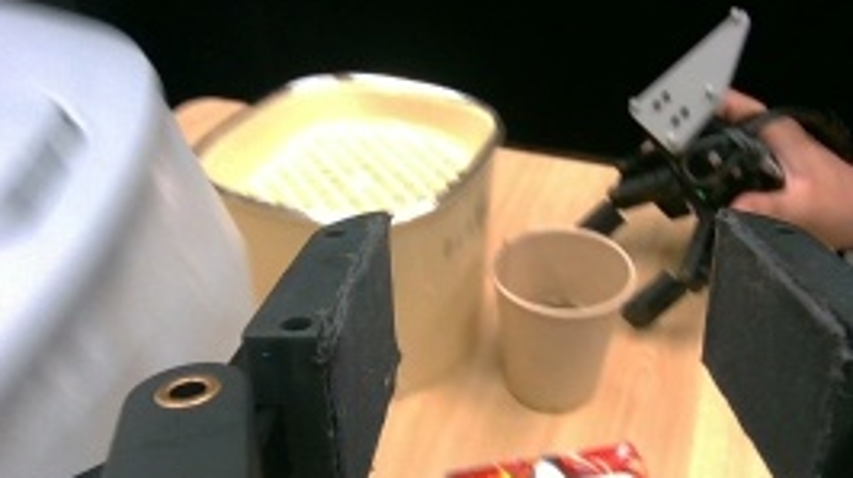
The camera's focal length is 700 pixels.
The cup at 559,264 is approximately 2.3 inches in width.
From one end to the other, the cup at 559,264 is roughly 3.9 inches.
